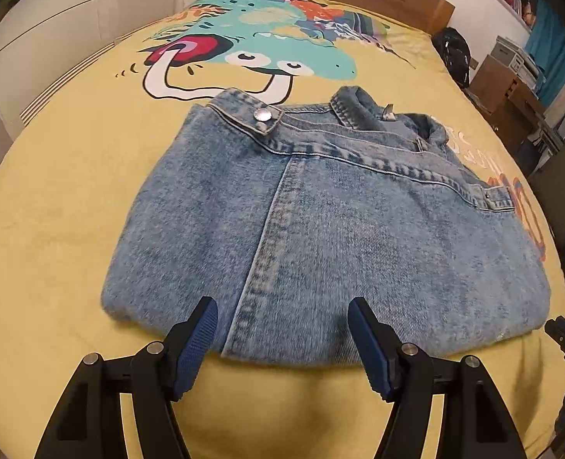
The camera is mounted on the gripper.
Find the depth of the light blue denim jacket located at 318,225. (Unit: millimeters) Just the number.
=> 160
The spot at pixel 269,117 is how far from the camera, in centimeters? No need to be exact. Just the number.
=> 20
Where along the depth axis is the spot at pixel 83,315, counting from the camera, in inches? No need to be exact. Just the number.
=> 5
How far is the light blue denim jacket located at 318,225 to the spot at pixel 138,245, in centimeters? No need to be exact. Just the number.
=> 11
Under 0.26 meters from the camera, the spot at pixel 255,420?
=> Yep.
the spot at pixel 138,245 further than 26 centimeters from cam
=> Nope.
